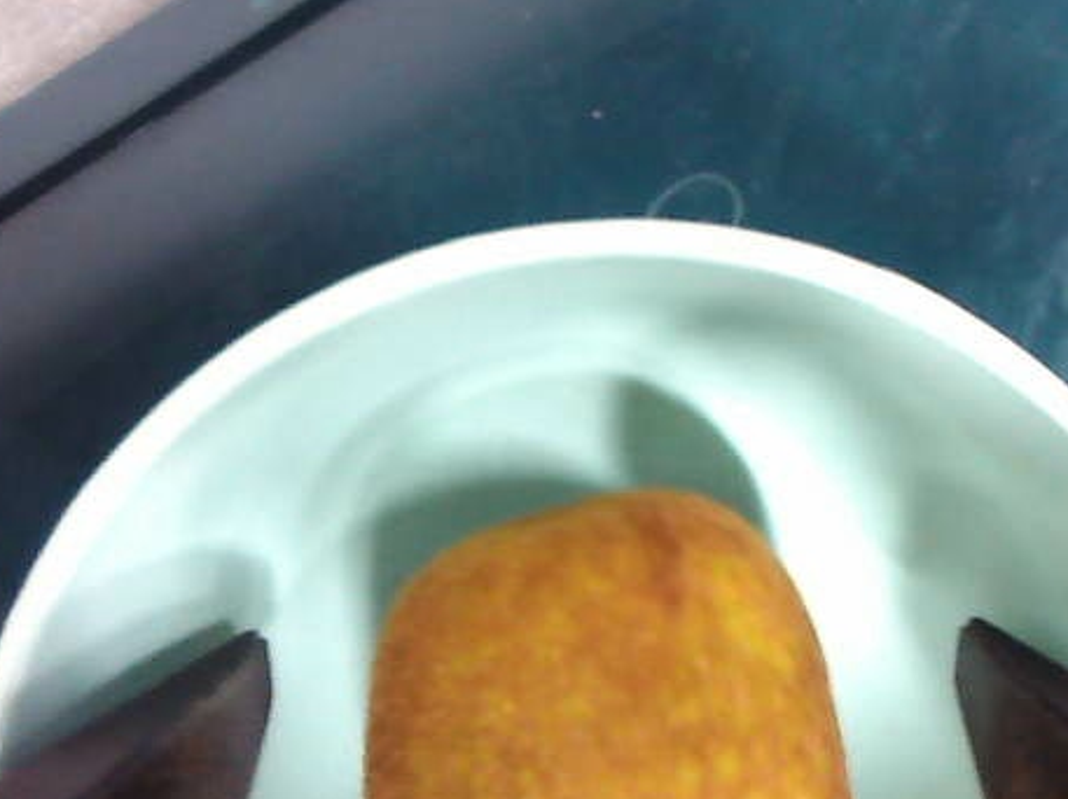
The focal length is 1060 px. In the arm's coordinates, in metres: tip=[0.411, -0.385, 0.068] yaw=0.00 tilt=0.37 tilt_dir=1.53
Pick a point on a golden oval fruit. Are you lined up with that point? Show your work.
Golden oval fruit: pixel (615, 739)
Going straight down, the gripper lands at: (626, 654)
Error right in the picture ≈ -0.001 m
Error up in the picture ≈ -0.006 m
Picture right, in the arm's axes = (cos(yaw), sin(yaw)) = (cos(0.00), sin(0.00)) = (1.000, 0.000)
Picture up, in the arm's axes = (-sin(yaw), cos(yaw)) = (0.000, 1.000)
Move = error right × picture right + error up × picture up = -0.001 × (1.000, 0.000) + (-0.006) × (0.000, 1.000) = (-0.001, -0.006) m
Target = tip + move = (0.411, -0.385) + (-0.001, -0.006) = (0.410, -0.391) m
Distance to move = √((-0.001)² + (-0.006)²) = 0.006 m
Lined up (within 0.02 m)? 0.006 < 0.02, so yes
